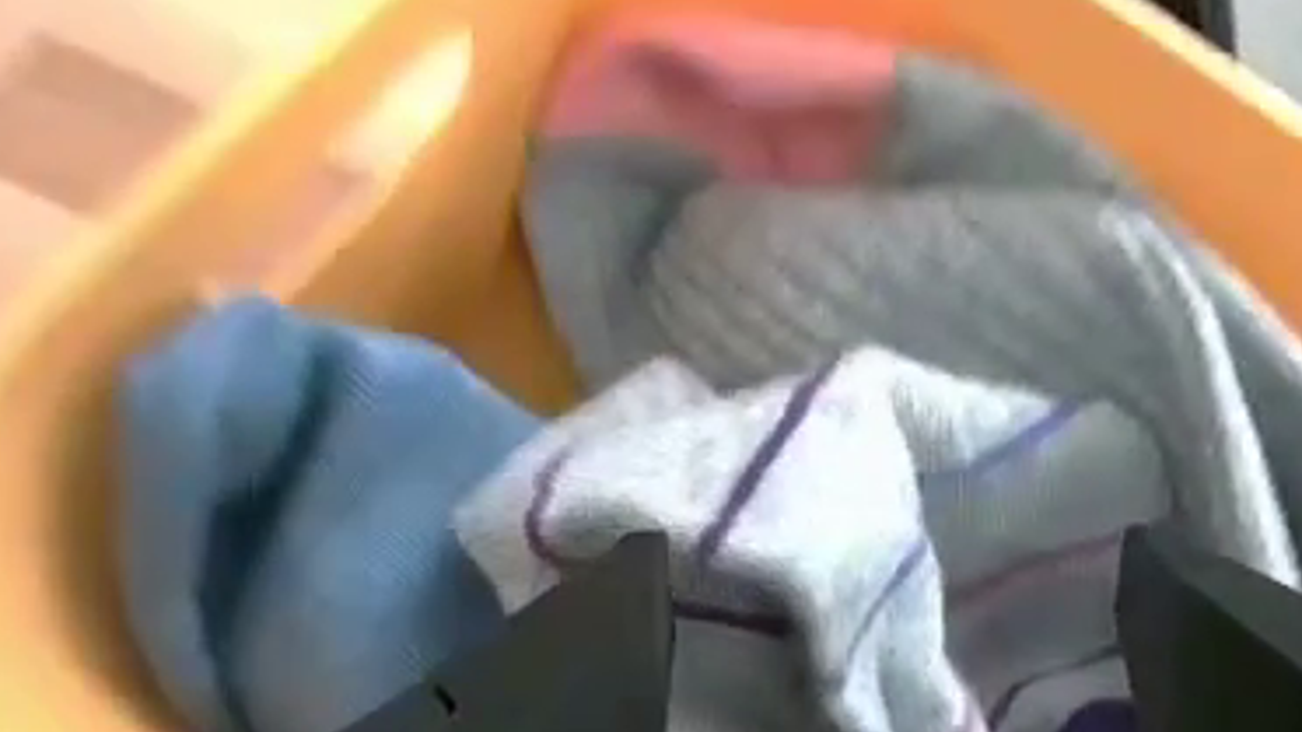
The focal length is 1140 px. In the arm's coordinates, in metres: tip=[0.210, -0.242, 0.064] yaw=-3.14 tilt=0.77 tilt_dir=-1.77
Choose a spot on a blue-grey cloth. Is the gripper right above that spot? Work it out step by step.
Blue-grey cloth: pixel (320, 513)
Spot straight below the gripper: (868, 605)
Offset right in the picture ~ -0.065 m
Offset up in the picture ~ 0.013 m
Picture right, in the arm's axes = (cos(yaw), sin(yaw)) = (cos(-3.14), sin(-3.14)) = (-1.000, -0.002)
Picture up, in the arm's axes = (-sin(yaw), cos(yaw)) = (0.002, -1.000)
Move = offset right * picture right + offset up * picture up = -0.065 * (-1.000, -0.002) + 0.013 * (0.002, -1.000) = (0.065, -0.013) m
New position = tip + move = (0.210, -0.242) + (0.065, -0.013) = (0.275, -0.255) m
Distance to move = sqrt(0.065**2 + (-0.013)**2) = 0.066 m
Lined up (within 0.02 m)? 0.066 >= 0.02, so no
